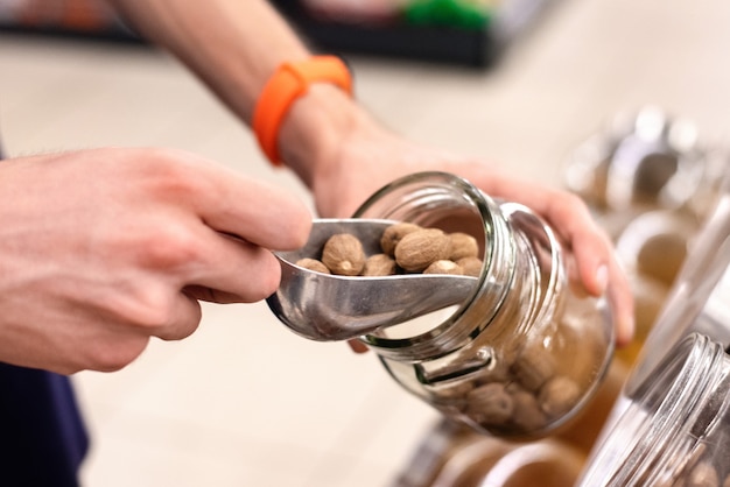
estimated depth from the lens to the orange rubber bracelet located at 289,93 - 85.5 centimeters
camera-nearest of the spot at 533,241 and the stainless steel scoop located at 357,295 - the stainless steel scoop located at 357,295
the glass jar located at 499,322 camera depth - 64.9 centimeters
